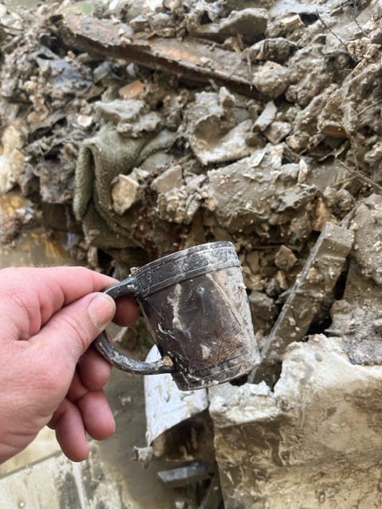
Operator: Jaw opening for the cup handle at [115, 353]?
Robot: 3.7 centimetres
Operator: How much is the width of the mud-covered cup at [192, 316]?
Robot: 7.0 centimetres
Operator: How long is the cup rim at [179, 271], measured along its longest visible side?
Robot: 5.1 centimetres
